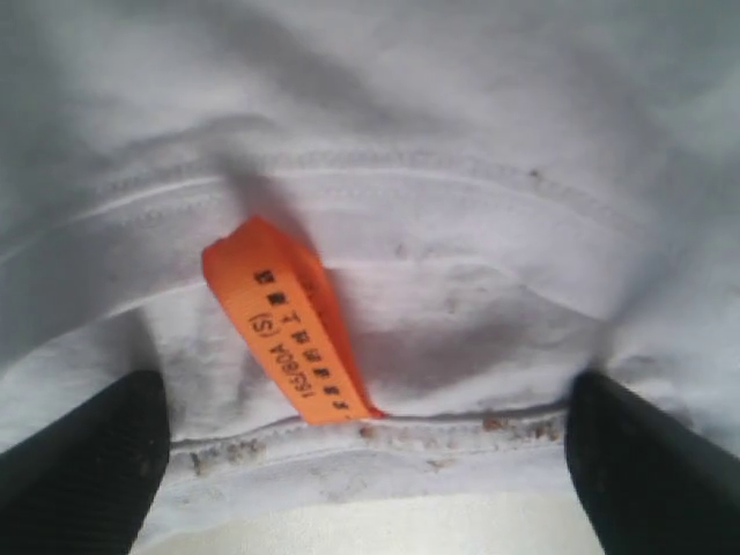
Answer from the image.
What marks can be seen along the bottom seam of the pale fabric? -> There are small brownish stains or specks along the seam.
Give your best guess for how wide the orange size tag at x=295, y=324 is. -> Maybe 1.8 cm.
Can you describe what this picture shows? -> A close-up of pale, stained fabric with seams and an orange label printed with dark text, with two dark gripper fingers at the lower left and right edges.
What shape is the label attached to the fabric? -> A narrow rectangular strip
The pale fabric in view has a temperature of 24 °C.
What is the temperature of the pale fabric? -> The pale fabric is at 24 °C.
